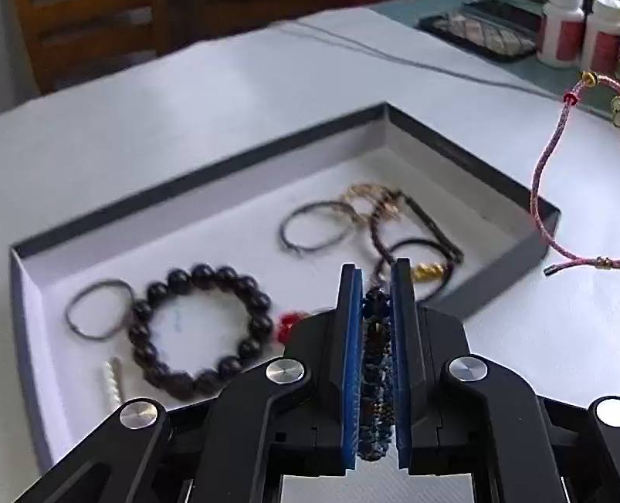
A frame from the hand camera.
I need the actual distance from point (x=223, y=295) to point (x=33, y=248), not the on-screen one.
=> 13.0 centimetres
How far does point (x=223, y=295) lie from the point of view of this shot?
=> 27.9 centimetres
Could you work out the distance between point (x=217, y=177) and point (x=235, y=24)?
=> 97.7 centimetres
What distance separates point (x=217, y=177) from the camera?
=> 31.5 centimetres
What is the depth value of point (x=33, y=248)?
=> 27.1 centimetres
